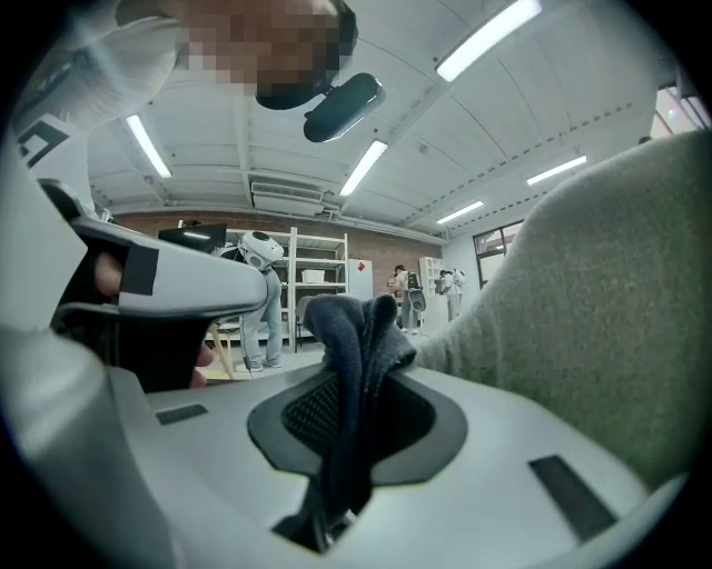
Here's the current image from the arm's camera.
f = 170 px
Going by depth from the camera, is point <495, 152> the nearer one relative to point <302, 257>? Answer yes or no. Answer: Yes
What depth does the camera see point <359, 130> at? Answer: 5.8 ft
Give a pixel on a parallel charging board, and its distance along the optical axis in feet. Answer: Not in frame
